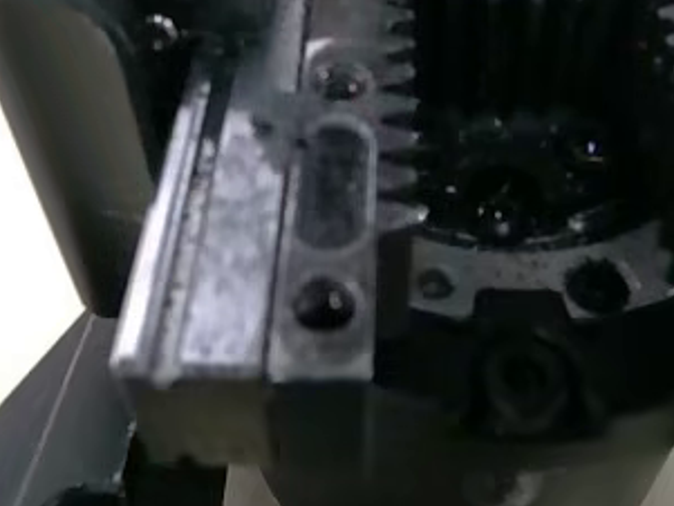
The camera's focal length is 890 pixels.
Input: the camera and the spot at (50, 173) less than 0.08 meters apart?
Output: yes
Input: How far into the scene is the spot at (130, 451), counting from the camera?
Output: 0.066 meters
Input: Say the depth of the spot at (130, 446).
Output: 0.066 meters
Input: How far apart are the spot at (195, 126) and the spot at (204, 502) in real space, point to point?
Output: 0.041 meters
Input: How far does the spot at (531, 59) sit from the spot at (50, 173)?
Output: 0.036 meters
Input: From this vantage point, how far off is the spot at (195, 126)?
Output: 0.054 meters
